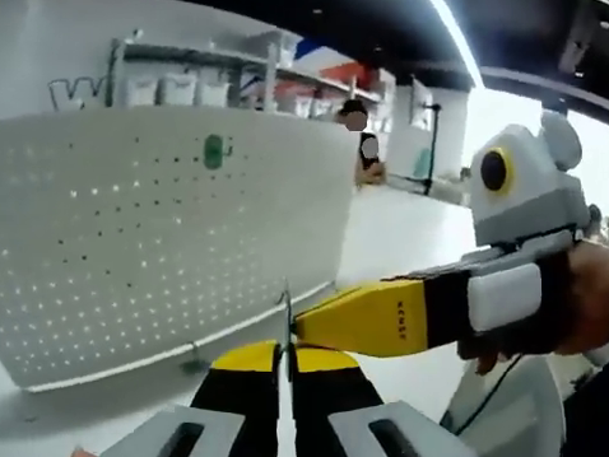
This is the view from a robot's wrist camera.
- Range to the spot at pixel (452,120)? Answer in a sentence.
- Looking through the camera, the spot at pixel (452,120) is about 4.64 m away.
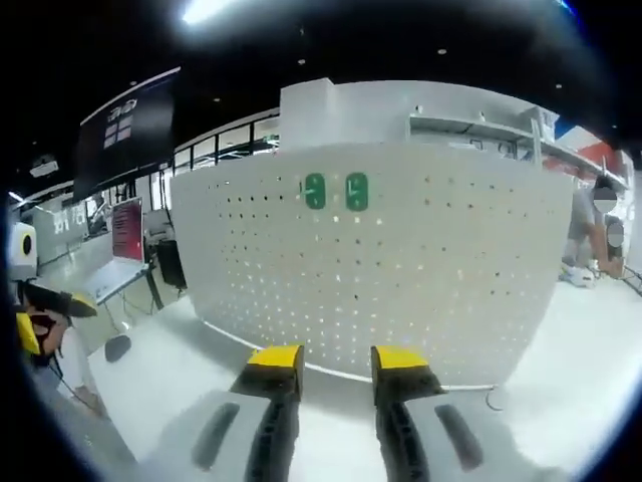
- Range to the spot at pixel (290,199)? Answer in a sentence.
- Looking through the camera, the spot at pixel (290,199) is about 0.26 m away.
